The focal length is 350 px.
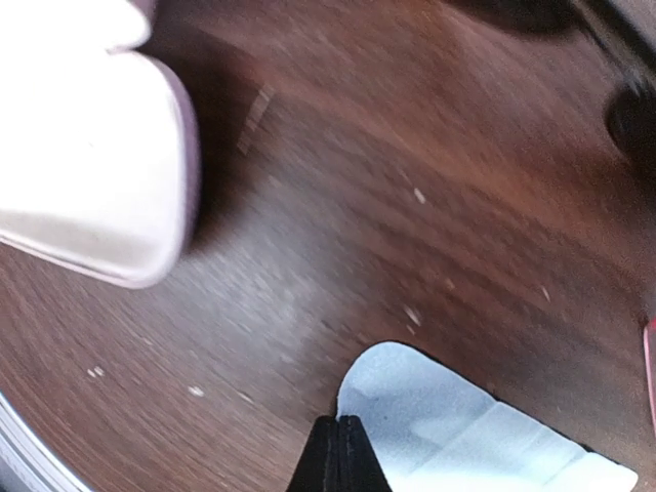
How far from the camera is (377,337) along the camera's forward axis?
8.9 cm

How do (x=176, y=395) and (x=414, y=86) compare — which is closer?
(x=414, y=86)

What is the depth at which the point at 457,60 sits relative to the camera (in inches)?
2.83

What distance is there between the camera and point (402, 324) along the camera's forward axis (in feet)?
0.284

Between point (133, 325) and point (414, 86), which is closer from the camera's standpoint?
point (414, 86)

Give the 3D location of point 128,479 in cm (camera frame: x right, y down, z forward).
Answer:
(-10.6, 12.2, 13.0)

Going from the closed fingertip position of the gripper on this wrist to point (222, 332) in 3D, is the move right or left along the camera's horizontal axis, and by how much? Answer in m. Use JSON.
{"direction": "left", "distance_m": 0.034}

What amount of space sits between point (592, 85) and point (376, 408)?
107 mm

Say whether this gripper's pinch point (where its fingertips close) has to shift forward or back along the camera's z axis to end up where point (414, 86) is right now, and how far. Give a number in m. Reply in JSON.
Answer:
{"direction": "back", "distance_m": 0.017}

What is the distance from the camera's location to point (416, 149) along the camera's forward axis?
0.256 ft

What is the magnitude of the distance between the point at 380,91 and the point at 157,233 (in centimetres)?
7.3

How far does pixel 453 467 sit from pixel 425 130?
0.103 metres

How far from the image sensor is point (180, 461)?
0.379 feet

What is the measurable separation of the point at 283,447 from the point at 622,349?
113 mm

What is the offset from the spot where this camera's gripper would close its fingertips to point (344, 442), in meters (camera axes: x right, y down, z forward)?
(0.001, -0.006, -0.016)

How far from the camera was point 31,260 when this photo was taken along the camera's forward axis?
4.44 inches

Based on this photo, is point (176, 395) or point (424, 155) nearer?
point (424, 155)

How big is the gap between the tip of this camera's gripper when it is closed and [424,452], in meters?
0.029

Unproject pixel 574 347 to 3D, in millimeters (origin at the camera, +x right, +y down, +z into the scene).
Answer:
(68, 29, 79)

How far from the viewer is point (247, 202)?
88mm

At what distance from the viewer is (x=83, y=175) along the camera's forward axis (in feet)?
0.313

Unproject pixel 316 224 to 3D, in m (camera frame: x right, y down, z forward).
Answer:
(-0.004, -0.005, 0.086)

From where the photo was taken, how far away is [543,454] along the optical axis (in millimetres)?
86

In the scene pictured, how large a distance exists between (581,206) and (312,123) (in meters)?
0.071

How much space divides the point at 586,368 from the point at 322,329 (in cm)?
8.0
